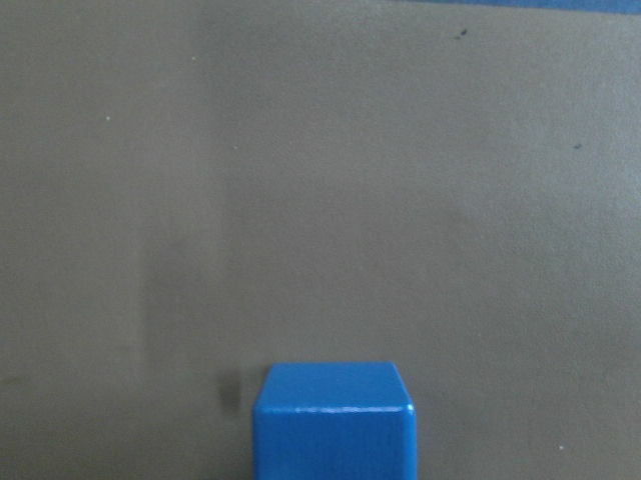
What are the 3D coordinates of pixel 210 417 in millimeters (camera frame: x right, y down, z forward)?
(-46, 74, 192)

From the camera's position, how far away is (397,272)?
0.190 meters

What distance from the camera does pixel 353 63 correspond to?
0.623 ft

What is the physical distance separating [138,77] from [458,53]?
13.2 cm

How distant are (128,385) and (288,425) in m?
0.087

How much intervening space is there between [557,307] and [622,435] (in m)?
0.059

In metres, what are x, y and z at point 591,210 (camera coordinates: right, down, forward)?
(0.110, -0.011, 0.188)

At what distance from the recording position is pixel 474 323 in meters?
0.189

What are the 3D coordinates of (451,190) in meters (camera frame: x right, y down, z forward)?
(0.053, -0.020, 0.189)

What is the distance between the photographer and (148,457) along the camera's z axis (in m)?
0.192

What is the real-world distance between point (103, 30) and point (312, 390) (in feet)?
0.548

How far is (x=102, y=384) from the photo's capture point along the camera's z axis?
193 millimetres

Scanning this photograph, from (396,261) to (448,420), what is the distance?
0.225 ft

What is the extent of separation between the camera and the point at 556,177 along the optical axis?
0.188m

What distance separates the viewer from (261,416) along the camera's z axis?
0.142 m

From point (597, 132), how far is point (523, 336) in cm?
8.8

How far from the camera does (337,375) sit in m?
0.171

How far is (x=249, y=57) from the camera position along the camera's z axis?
0.191 m
